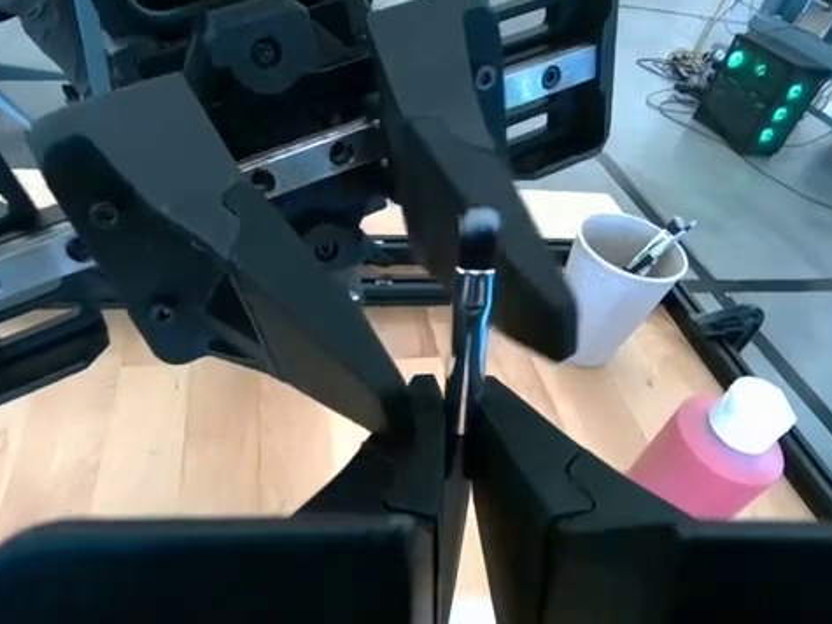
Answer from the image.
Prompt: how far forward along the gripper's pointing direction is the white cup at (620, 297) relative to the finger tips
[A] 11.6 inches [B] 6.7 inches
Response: [A]

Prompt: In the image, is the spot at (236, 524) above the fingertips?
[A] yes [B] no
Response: [B]

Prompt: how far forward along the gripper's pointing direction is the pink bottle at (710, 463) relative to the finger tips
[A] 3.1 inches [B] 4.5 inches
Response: [B]

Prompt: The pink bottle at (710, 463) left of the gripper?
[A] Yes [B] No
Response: [B]

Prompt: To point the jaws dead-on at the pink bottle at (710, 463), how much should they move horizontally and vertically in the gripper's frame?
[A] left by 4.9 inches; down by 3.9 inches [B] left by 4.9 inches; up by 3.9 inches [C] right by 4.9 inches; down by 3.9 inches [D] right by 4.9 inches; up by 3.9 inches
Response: [C]

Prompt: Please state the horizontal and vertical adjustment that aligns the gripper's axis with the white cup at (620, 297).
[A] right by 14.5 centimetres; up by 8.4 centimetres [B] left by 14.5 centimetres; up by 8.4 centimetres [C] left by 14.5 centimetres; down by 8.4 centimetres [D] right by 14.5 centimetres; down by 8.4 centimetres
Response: [D]

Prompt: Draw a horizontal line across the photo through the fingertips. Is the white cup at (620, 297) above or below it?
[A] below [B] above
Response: [B]

